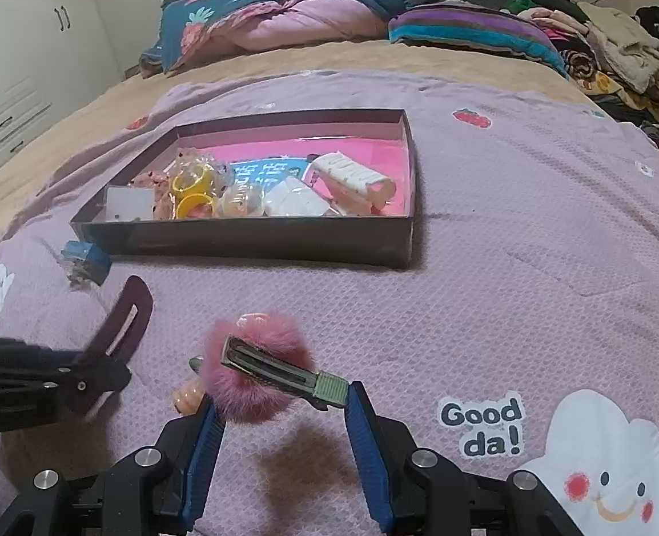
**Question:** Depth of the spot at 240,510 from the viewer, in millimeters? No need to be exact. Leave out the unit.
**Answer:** 131

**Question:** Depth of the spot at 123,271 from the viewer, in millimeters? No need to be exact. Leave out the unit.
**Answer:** 264

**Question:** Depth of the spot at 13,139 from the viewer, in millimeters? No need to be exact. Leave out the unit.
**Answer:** 1465

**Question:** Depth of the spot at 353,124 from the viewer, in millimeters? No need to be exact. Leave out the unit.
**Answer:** 396

